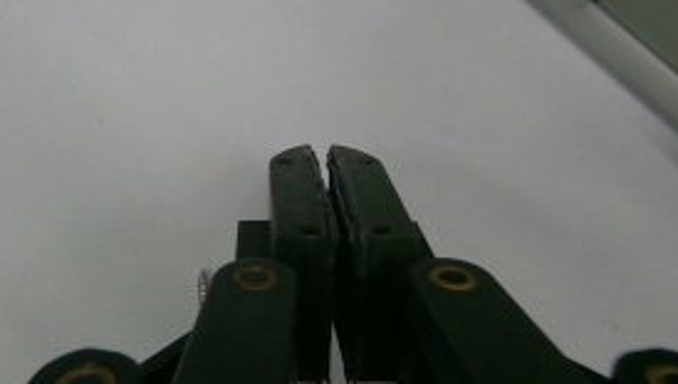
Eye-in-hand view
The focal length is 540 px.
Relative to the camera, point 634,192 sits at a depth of 13.6 centimetres.
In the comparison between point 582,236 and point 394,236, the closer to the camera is point 394,236.
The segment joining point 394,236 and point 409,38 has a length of 7.7 centimetres.
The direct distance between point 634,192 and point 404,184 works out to 5.4 centimetres.
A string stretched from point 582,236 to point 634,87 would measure 4.0 centimetres.
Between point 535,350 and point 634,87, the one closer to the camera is point 535,350.
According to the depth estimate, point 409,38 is 13.8 centimetres from the camera.
